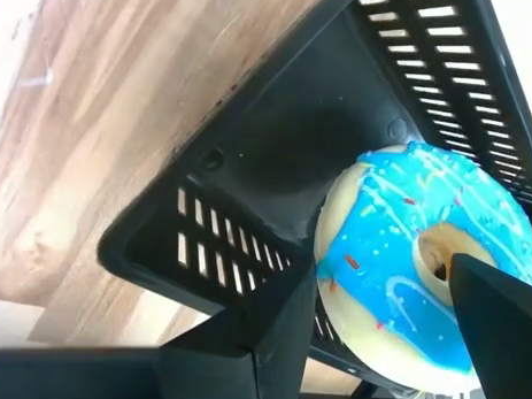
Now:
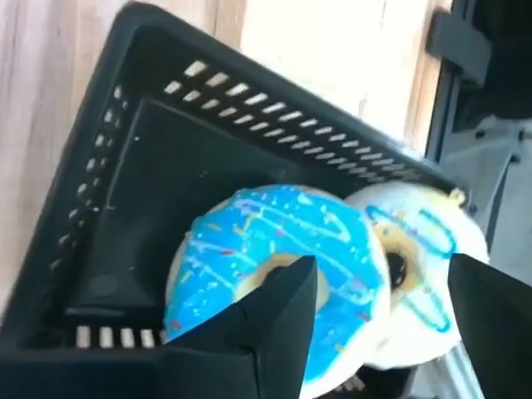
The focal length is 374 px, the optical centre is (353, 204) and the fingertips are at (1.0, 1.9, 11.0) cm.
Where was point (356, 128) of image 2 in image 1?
[524, 122]
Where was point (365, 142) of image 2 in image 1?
[519, 139]
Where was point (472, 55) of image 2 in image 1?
out of view
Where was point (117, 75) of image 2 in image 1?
out of view
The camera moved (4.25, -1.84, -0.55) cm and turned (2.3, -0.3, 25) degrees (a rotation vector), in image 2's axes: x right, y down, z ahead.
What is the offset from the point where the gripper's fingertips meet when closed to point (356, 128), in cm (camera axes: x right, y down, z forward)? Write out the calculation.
Match in image 1: (524, 122)
Lens distortion: small
With the camera's turn undone = (524, 122) rotated by (-2.3, 0.3, -25) degrees = (477, 73)
Shift in x = 477 - 356 = 121 px
Pixels from centre = 477 - 353 = 124 px
Depth = (focal length · move right - pixels from centre · move ahead) / shift = (374 · 4.25 - 124 · (-0.55)) / 121 = (1589.5 - (-68.2)) / 121 = 1657.7 / 121 = 13.7 cm
Right of the camera = (x - centre x) · depth / focal length = (356 - 353) · 13.7 / 374 = 0.1 cm
Down from the camera = (y - centre y) · depth / focal length = (128 - 204) · 13.7 / 374 = -2.8 cm
Offset = (right, down, depth) - fingertips = (0.1, -2.8, 13.7) - (1.0, 1.9, 11.0) = (-0.9, -4.7, 2.7) cm
Between the fingers? no
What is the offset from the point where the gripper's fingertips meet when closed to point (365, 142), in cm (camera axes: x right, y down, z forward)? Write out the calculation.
Match in image 1: (519, 139)
Lens distortion: small
With the camera's turn undone = (519, 139) rotated by (-2.3, 0.3, -25) degrees = (480, 90)
Shift in x = 480 - 365 = 115 px
Pixels from centre = 480 - 353 = 127 px
Depth = (focal length · move right - pixels from centre · move ahead) / shift = (374 · 4.25 - 127 · (-0.55)) / 115 = (1589.5 - (-69.85)) / 115 = 1659.35 / 115 = 14.4 cm
Right of the camera = (x - centre x) · depth / focal length = (365 - 353) · 14.4 / 374 = 0.5 cm
Down from the camera = (y - centre y) · depth / focal length = (142 - 204) · 14.4 / 374 = -2.4 cm
Offset = (right, down, depth) - fingertips = (0.5, -2.4, 14.4) - (1.0, 1.9, 11.0) = (-0.5, -4.3, 3.4) cm
Between the fingers? no
